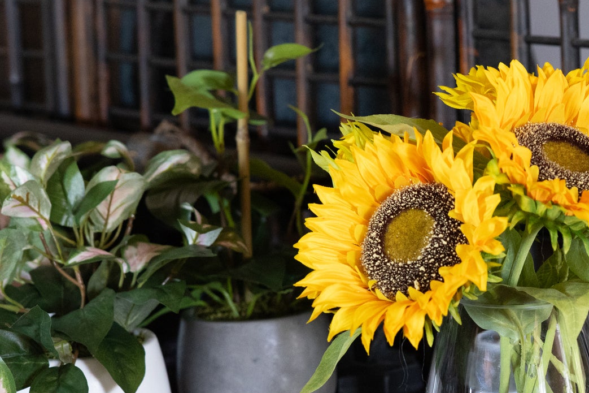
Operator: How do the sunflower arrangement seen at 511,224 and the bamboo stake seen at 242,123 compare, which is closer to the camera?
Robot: sunflower arrangement
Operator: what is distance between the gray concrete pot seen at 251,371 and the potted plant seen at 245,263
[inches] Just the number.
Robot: 3.5
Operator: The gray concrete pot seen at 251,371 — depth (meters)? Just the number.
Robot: 1.355
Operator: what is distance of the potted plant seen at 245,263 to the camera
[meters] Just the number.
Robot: 1.352
